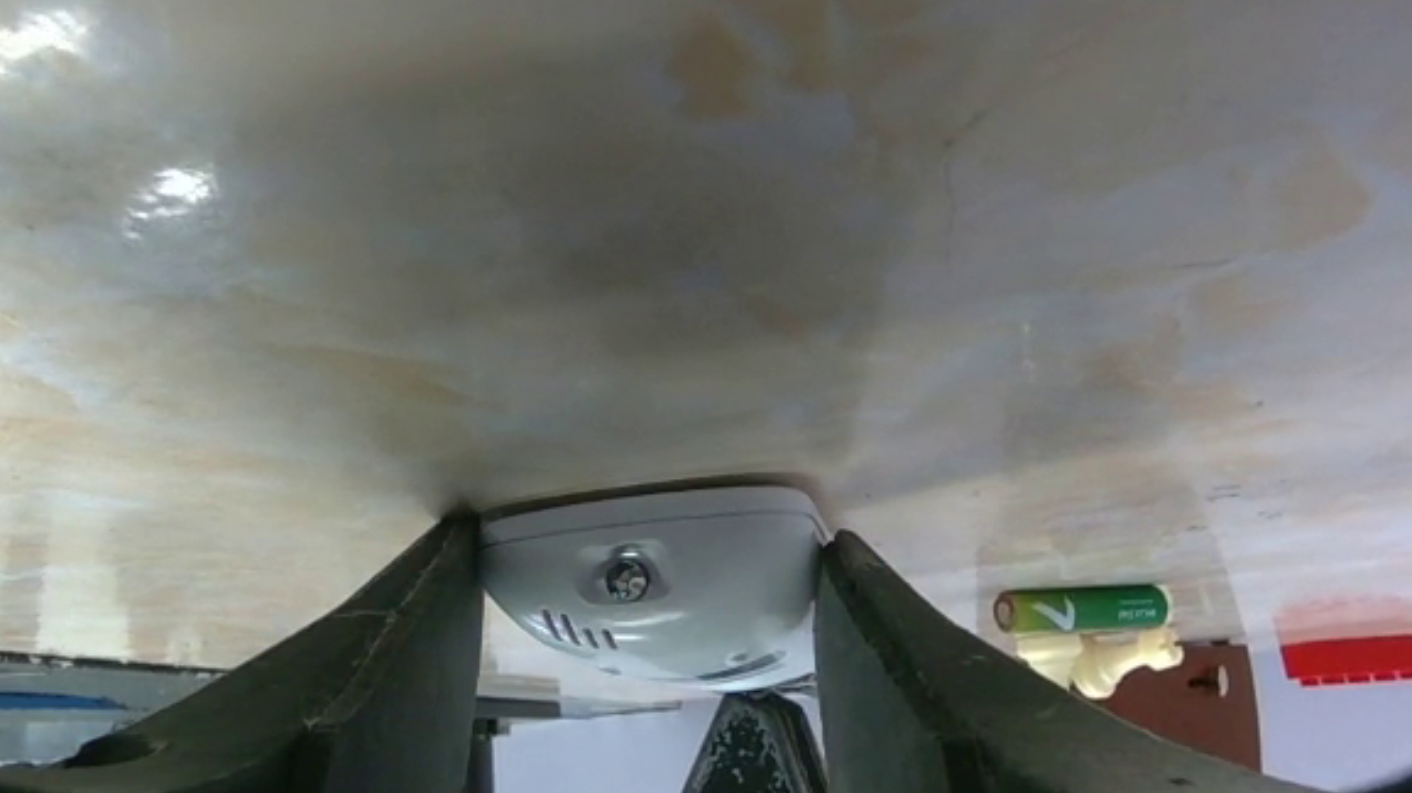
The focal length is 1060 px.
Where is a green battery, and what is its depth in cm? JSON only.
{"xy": [1046, 610], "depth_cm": 26.0}
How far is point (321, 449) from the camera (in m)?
0.11
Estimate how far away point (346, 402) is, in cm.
9.5
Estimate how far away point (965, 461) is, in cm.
13.0
